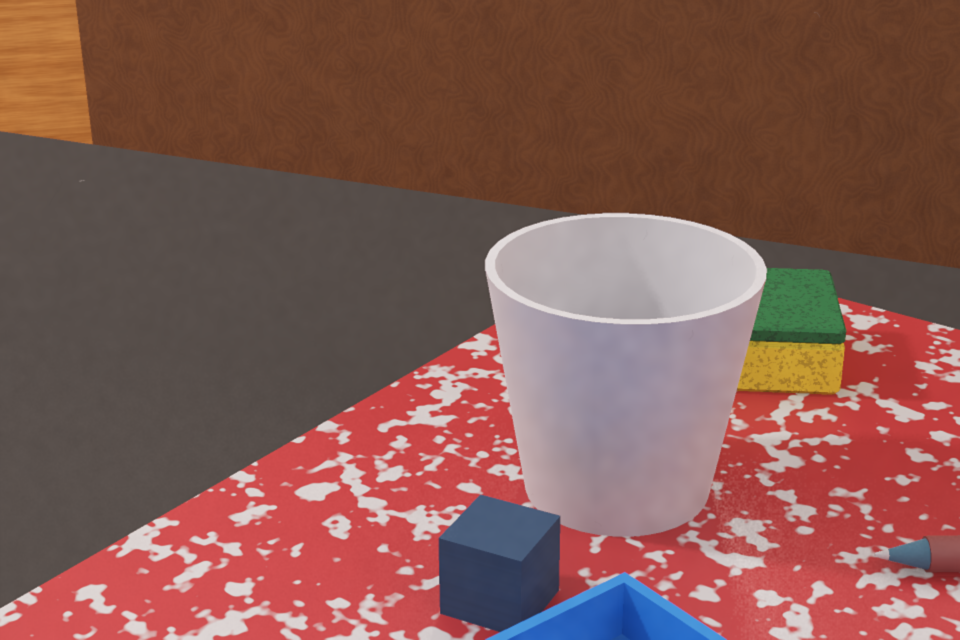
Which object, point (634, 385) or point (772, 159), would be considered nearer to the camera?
point (634, 385)

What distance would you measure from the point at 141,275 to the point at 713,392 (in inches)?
12.18

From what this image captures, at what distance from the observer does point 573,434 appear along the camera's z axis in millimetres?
467

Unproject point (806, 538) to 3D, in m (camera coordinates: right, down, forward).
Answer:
(0.103, 0.069, 0.484)

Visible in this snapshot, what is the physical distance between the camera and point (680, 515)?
48.8 centimetres

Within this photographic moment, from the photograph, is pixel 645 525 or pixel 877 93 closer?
pixel 645 525

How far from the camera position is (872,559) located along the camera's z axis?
0.473m

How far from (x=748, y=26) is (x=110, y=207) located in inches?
15.40

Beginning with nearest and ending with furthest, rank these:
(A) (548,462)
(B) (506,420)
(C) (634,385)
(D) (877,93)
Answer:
(C) (634,385), (A) (548,462), (B) (506,420), (D) (877,93)

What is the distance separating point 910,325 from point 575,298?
178mm

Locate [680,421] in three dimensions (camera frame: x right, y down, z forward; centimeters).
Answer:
(6.1, 3.1, 46.3)

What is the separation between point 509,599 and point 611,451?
6.0cm

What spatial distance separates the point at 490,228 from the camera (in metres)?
0.725

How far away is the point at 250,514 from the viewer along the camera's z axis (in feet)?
1.636

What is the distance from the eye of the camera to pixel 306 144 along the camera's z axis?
3.472 ft

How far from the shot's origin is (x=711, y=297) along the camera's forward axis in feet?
1.660

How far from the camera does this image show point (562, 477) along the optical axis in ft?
1.574
